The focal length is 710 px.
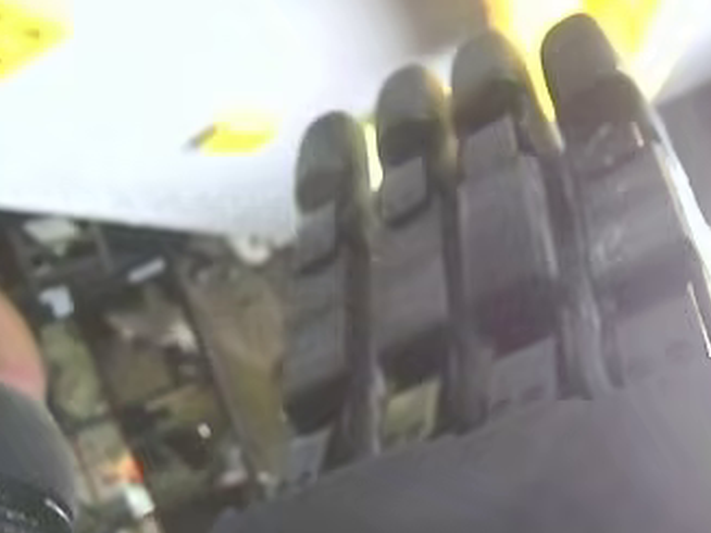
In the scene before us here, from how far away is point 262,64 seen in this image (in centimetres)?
35.9

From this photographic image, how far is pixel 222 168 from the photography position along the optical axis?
447 millimetres

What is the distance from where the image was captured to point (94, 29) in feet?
0.93

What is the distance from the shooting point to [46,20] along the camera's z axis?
26.0 cm

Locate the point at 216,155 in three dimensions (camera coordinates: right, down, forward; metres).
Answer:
(-0.080, -0.063, 0.426)

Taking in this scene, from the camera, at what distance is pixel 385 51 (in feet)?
1.31

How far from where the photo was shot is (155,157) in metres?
0.40

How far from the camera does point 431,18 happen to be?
0.39 m

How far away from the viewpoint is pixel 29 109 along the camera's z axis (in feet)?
1.02

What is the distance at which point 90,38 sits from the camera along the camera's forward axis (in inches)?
11.32
